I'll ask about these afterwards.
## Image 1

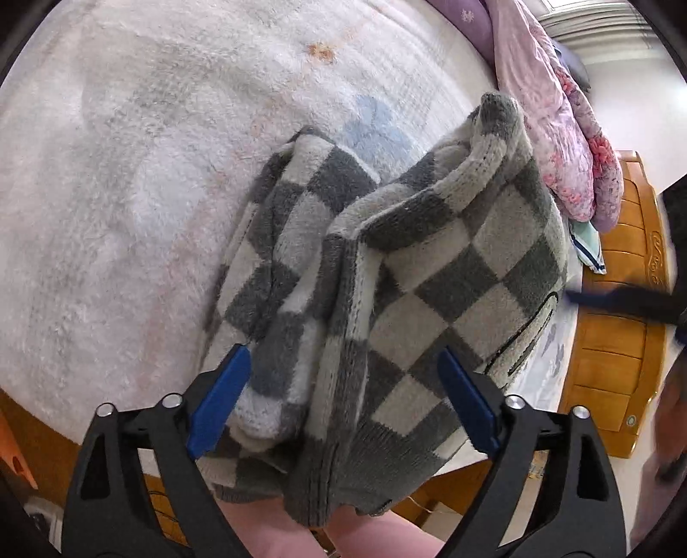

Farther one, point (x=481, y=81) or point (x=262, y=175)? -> point (x=481, y=81)
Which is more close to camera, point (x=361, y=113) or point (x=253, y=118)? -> point (x=253, y=118)
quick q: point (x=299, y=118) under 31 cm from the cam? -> Yes
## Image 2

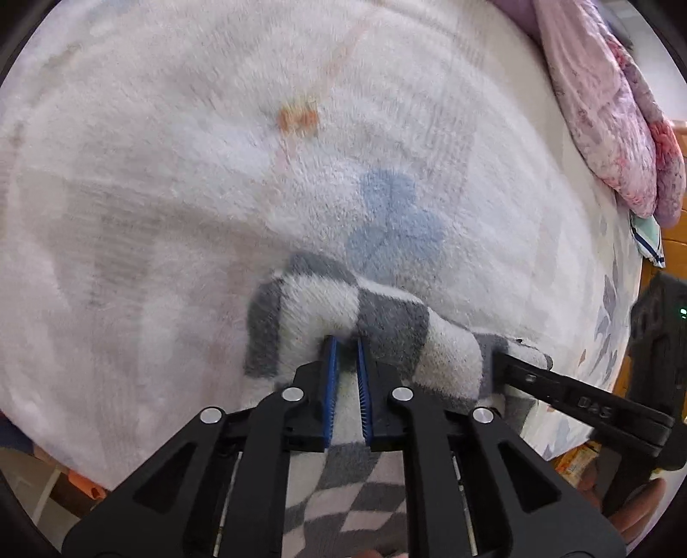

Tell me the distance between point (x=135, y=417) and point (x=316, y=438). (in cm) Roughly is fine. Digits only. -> 16
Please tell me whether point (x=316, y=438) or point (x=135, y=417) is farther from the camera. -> point (x=135, y=417)
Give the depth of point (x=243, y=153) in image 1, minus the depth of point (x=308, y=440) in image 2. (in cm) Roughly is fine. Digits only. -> 13
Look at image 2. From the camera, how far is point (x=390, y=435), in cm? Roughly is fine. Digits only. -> 6
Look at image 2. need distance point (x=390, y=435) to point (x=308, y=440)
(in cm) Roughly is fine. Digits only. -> 2
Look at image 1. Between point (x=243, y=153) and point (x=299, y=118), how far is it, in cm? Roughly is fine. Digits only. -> 7
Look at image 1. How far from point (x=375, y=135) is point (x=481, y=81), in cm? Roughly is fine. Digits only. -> 44
